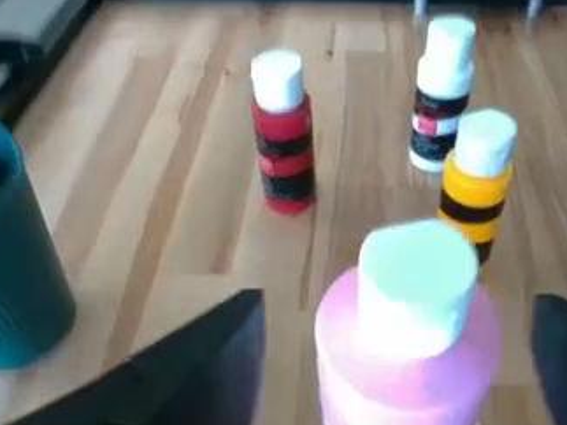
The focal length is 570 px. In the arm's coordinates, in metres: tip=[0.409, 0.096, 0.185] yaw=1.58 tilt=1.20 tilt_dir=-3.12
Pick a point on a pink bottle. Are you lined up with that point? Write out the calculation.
Pink bottle: at (406, 322)
Going straight down, the gripper lands at: (403, 390)
Offset right in the image ≈ 0.001 m
Offset up in the image ≈ 0.006 m
Image right, in the arm's axes = (cos(yaw), sin(yaw)) = (cos(1.58), sin(1.58)) = (-0.009, 1.000)
Image up, in the arm's axes = (-sin(yaw), cos(yaw)) = (-1.000, -0.009)
Move = offset right * image right + offset up * image up = 0.001 * (-0.009, 1.000) + 0.006 * (-1.000, -0.009) = (-0.006, 0.001) m
Goal = tip + move = (0.409, 0.096) + (-0.006, 0.001) = (0.403, 0.097) m
Length of the move = sqrt((-0.006)^2 + 0.001^2) = 0.006 m
Lined up (within 0.02 m)? 0.006 < 0.02, so yes
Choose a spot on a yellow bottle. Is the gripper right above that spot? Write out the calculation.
Yellow bottle: at (480, 160)
Going straight down, the gripper lands at: (403, 390)
Offset right in the image ≈ 0.047 m
Offset up in the image ≈ 0.151 m
Image right, in the arm's axes = (cos(yaw), sin(yaw)) = (cos(1.58), sin(1.58)) = (-0.009, 1.000)
Image up, in the arm's axes = (-sin(yaw), cos(yaw)) = (-1.000, -0.009)
Move = offset right * image right + offset up * image up = 0.047 * (-0.009, 1.000) + 0.151 * (-1.000, -0.009) = (-0.151, 0.046) m
Goal = tip + move = (0.409, 0.096) + (-0.151, 0.046) = (0.258, 0.142) m
Length of the move = sqrt((-0.151)^2 + 0.046^2) = 0.158 m
Lined up (within 0.02 m)? 0.158 >= 0.02, so no
